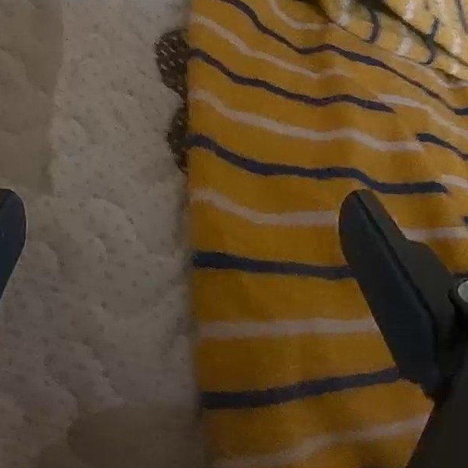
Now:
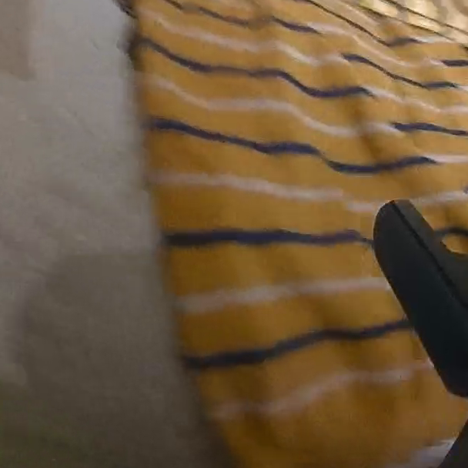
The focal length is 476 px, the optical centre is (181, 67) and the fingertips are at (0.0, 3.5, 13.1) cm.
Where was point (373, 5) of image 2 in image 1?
[447, 67]
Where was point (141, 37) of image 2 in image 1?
[190, 123]
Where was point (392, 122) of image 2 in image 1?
[462, 216]
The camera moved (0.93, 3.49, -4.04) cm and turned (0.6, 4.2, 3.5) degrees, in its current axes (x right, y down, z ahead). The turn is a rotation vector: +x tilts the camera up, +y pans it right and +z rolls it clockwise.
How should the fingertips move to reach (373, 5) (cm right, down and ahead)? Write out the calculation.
Same point in image 1: (447, 67)
Lens distortion: significant, but it mostly cancels in the depth
Corrected for the turn = (447, 67) rotated by (-0.6, -4.2, -3.5) degrees = (403, 57)
Shift in y = 57 - 5 = 52 px
Pixels from centre = 57 - 67 = -10 px
Depth = (focal length × move down - pixels from centre × move ahead) / shift = (476 × 3.49 - (-10) × (-4.04)) / 52 = (1661.24 - 40.4) / 52 = 1620.84 / 52 = 31.2 cm
Right of the camera ≈ 13.4 cm
Down from the camera ≈ -4.3 cm
From the fingertips = (right, down, depth) - fingertips = (13.4, -4.3, 31.2) - (0.0, 3.5, 13.1) = (13.4, -7.8, 18.1) cm
If I closed now, would that point be between the fingertips? no
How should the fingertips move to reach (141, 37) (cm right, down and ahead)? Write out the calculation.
Same point in image 1: (190, 123)
Lens distortion: small
Corrected for the turn = (190, 123) rotated by (-0.6, -4.2, -3.5) degrees = (159, 129)
Shift in y = 129 - 37 = 92 px
Pixels from centre = 129 - 67 = 62 px
Depth = (focal length × move down - pixels from centre × move ahead) / shift = (476 × 3.49 - 62 × (-4.04)) / 92 = (1661.24 - (-250.48)) / 92 = 1911.72 / 92 = 20.8 cm
Right of the camera = (x - centre x) × depth / focal length = (141 - 181) × 20.8 / 476 = -1.7 cm
Down from the camera = (y - centre y) × depth / focal length = (37 - 67) × 20.8 / 476 = -1.3 cm
From the fingertips = (right, down, depth) - fingertips = (-1.7, -1.3, 20.8) - (0.0, 3.5, 13.1) = (-1.7, -4.8, 7.7) cm
If I closed now, would that point be between the fingertips? no
